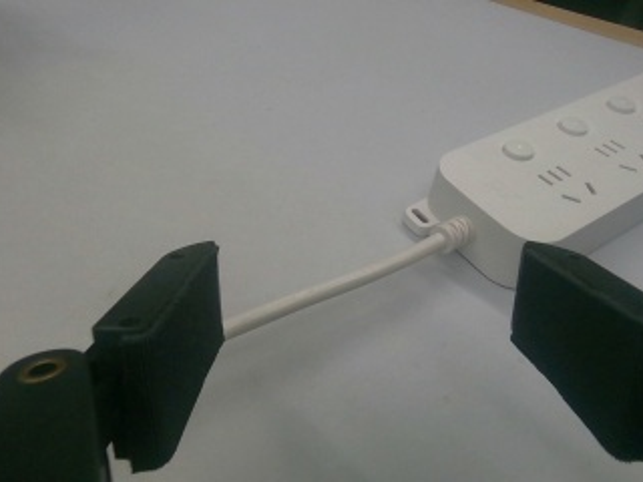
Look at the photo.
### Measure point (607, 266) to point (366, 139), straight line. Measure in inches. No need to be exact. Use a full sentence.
Measured in 3D, the distance from point (607, 266) to point (366, 139) is 6 in.

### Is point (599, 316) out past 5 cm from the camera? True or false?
true

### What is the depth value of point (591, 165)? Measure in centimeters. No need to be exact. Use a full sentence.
From where the picture was taken, point (591, 165) is about 20 cm away.

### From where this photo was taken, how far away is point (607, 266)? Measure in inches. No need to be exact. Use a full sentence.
Along the camera's viewing axis, point (607, 266) is 8 in out.

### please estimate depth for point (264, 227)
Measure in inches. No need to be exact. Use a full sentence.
The camera sees point (264, 227) at a depth of 9 in.

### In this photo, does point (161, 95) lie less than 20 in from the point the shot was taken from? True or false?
true

